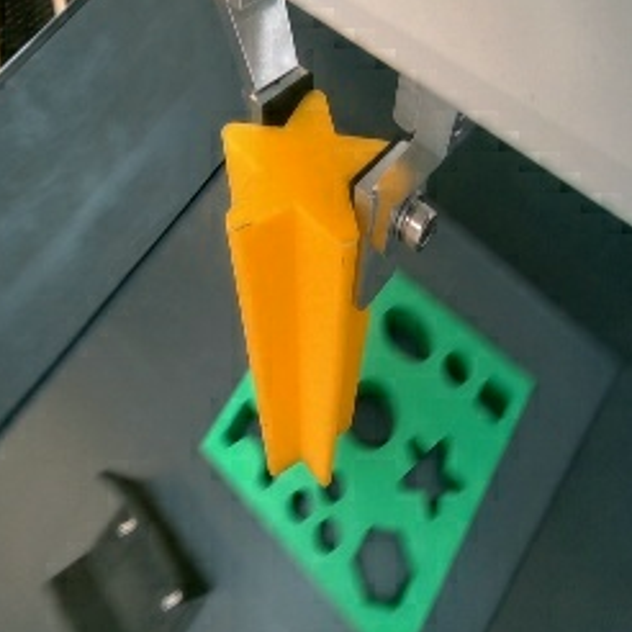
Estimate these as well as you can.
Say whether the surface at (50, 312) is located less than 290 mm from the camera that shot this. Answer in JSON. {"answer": false}
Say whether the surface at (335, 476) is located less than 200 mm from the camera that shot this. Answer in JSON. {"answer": false}
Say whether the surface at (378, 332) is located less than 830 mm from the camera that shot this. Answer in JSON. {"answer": true}
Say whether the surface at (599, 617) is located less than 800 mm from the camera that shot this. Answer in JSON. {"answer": true}
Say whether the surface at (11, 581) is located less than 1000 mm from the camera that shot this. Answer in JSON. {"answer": true}
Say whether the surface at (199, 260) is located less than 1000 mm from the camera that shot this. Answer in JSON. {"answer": true}
